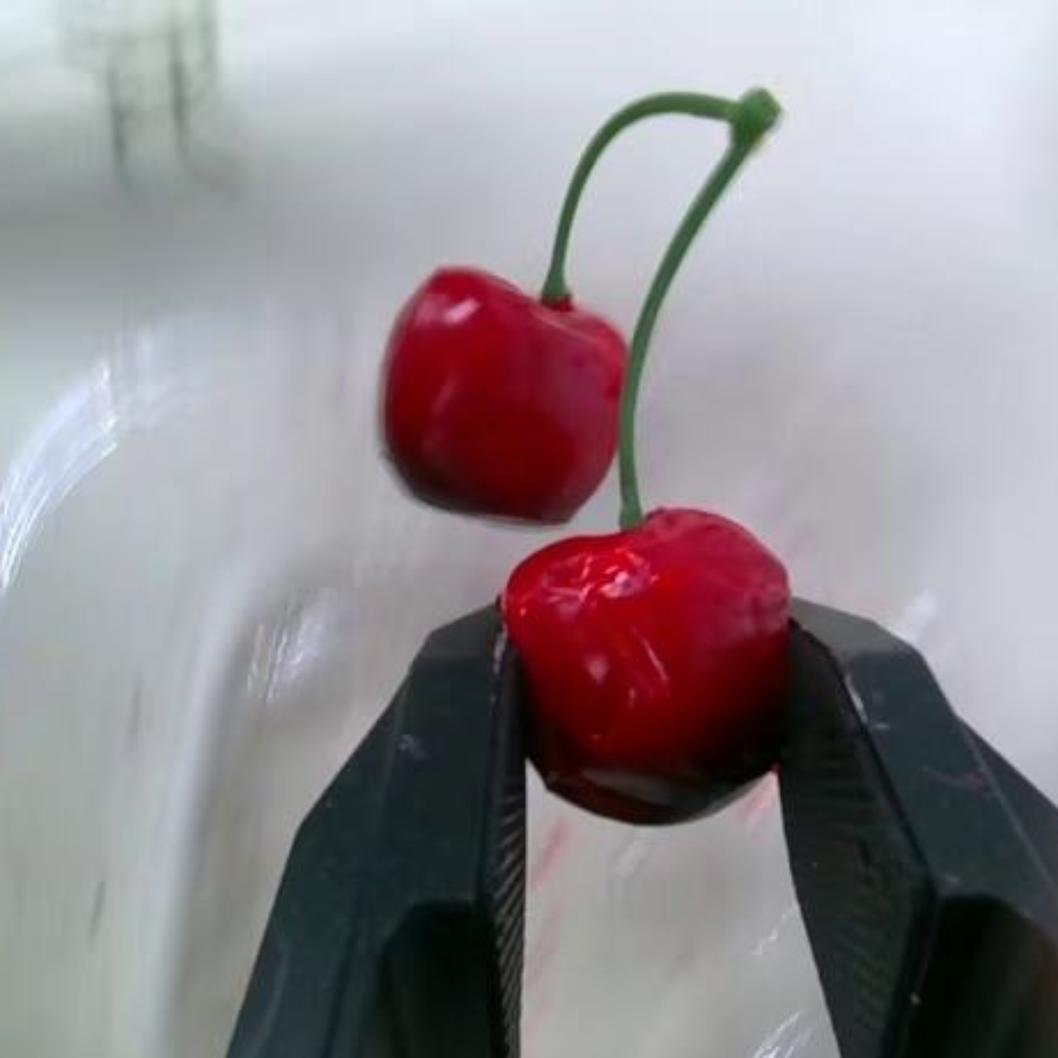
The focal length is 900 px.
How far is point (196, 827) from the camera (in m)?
0.203
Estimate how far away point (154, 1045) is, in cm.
18.6
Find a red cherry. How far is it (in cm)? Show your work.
Location: (648, 629)
Endpoints: (633, 528), (686, 817)
Size in pixels = √((686 − 633)² + (817 − 528)²) = 294 px
Actual size ≈ 2.7 cm
Distance from the camera = focal length × actual size / size in pixels = 900 × 2.7 / 294 = 8.3 cm
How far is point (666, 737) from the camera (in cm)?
7.8
